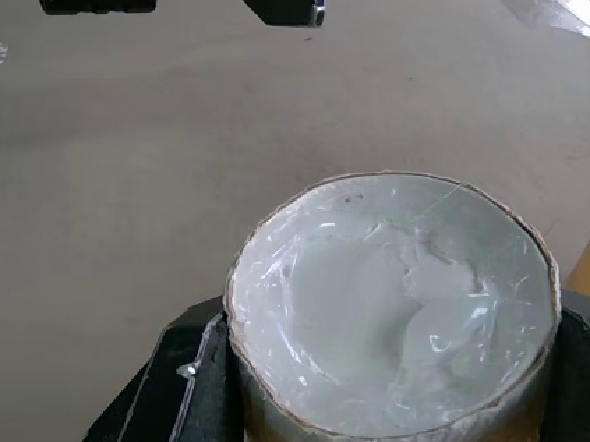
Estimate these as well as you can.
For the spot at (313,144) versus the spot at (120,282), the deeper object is the spot at (313,144).
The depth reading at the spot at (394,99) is 11.3 inches.
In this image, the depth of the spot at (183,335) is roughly 3.2 inches.
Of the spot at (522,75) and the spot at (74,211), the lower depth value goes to the spot at (74,211).
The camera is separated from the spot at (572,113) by 10.4 inches.
